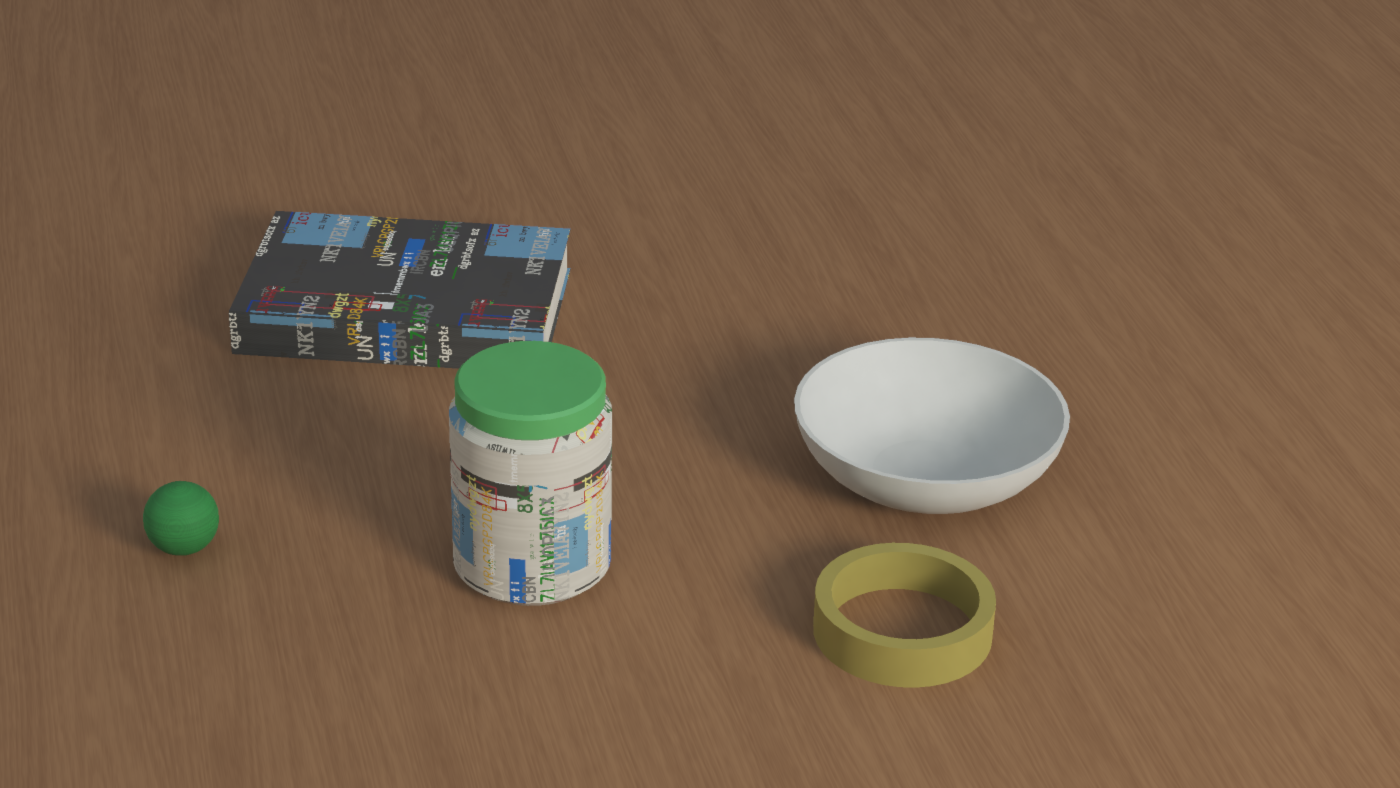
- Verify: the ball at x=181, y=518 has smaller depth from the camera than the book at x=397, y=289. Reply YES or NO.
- YES
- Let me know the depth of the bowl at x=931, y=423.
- The depth is 154 centimetres.
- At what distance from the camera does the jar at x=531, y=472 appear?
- Approximately 134 centimetres.
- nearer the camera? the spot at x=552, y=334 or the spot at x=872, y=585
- It looks like the spot at x=872, y=585 is nearer.
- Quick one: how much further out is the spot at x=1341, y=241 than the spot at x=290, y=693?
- The spot at x=1341, y=241 is 43 centimetres farther back.
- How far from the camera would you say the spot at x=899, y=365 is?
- I'd estimate 154 centimetres.
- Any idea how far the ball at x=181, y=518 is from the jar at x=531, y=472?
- roughly 20 centimetres
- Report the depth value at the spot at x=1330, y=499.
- 149 centimetres from the camera.
